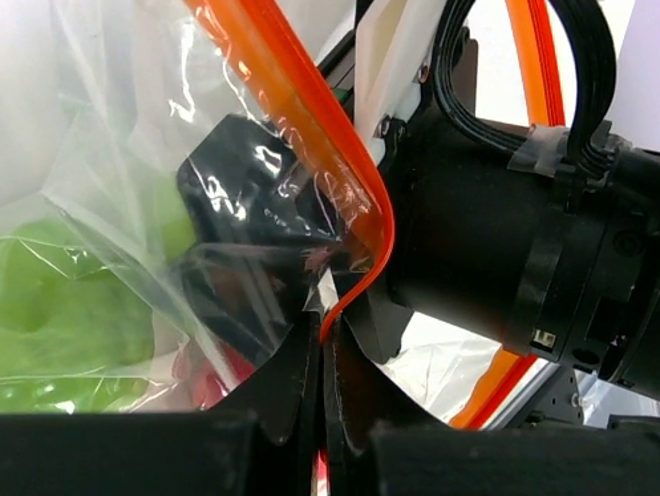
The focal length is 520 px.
What depth does the camera see the surface at [562, 242] at? ~4.9 inches
Give me the depth of the surface at [393, 55]. ~4.9 inches
When you look at this photo, can you tell me which of the two, the surface at [648, 343] or the surface at [36, 403], is positioned farther away from the camera that took it? the surface at [36, 403]
